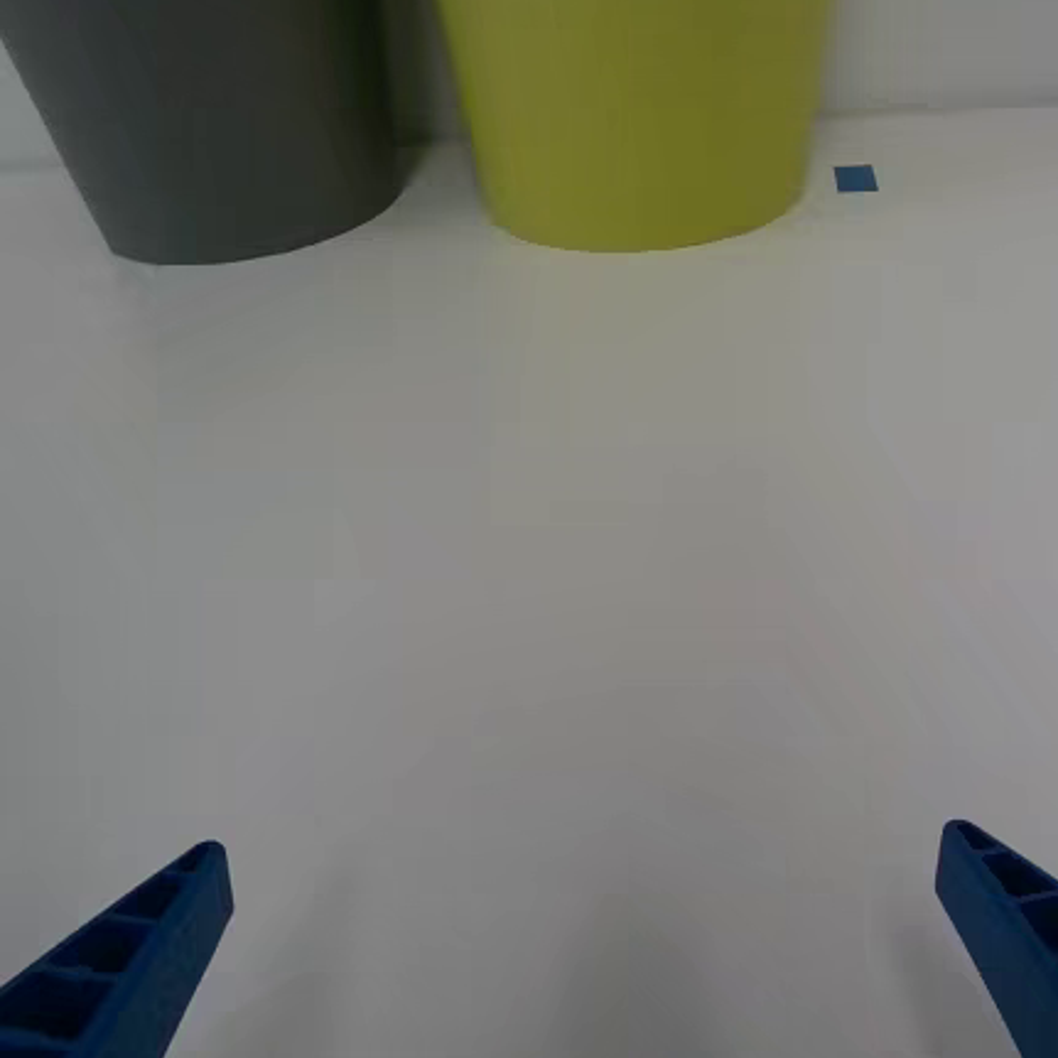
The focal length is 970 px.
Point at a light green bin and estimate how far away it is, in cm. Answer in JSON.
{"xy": [624, 18], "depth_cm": 35.7}
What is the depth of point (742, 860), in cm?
19.0
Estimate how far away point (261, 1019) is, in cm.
17.3
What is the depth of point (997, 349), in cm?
33.5
